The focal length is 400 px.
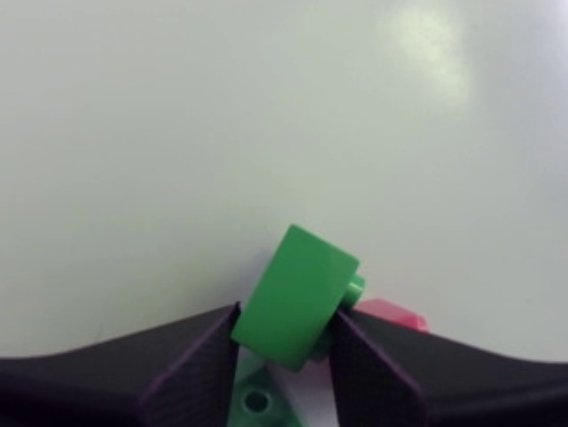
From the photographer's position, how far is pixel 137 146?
0.132m

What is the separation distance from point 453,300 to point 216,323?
93 millimetres

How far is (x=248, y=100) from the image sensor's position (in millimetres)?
136

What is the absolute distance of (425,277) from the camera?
13.9 centimetres

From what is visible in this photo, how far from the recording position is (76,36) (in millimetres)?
132

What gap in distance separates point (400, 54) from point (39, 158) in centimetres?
14.3

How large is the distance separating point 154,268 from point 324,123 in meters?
0.077

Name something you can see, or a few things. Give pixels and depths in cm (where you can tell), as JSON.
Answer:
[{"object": "small green brick", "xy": [299, 287], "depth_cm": 9.7}, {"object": "red brick", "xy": [393, 312]}]

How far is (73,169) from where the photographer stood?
0.129 meters

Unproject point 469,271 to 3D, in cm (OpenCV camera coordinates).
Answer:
(7.1, 2.2, 14.0)

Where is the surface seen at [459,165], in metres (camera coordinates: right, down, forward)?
(0.067, -0.018, 0.142)

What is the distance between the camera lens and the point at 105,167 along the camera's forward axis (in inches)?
5.14

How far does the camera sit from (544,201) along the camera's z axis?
14.6cm

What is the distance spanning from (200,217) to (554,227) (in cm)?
14.5

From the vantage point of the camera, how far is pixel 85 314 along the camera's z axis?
0.127 m
